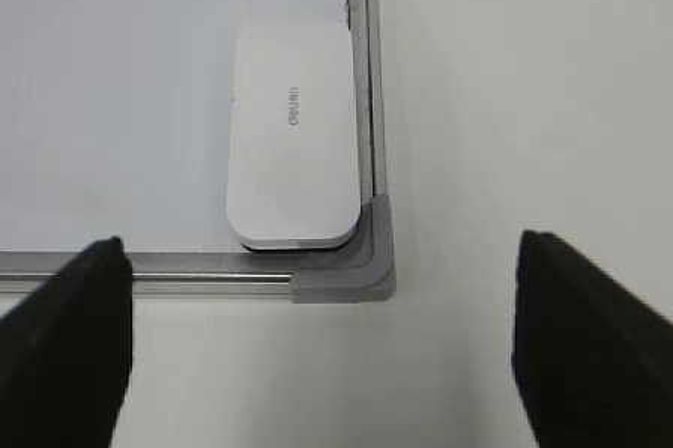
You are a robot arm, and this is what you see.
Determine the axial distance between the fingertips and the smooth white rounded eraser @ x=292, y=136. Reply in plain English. The approach depth from the fingertips to the smooth white rounded eraser @ x=292, y=136 is about 0.214 m.
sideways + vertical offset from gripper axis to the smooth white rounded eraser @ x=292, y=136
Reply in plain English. To center the smooth white rounded eraser @ x=292, y=136 on the tool axis, the gripper moves 0.010 m to the left and 0.071 m down.
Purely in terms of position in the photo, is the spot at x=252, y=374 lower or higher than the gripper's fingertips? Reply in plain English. The spot at x=252, y=374 is lower in the photo.
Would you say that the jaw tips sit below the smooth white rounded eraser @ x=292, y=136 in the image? Yes.
